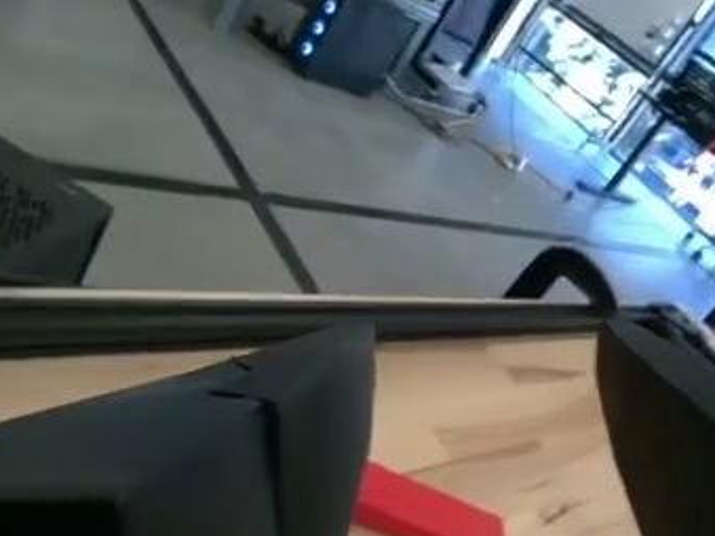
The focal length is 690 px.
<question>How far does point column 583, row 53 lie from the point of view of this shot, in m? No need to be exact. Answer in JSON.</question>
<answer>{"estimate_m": 4.7}</answer>
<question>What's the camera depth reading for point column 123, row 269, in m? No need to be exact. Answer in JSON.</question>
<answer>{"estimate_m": 1.7}</answer>
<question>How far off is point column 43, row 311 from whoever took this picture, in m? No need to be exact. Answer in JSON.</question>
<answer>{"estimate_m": 0.3}</answer>
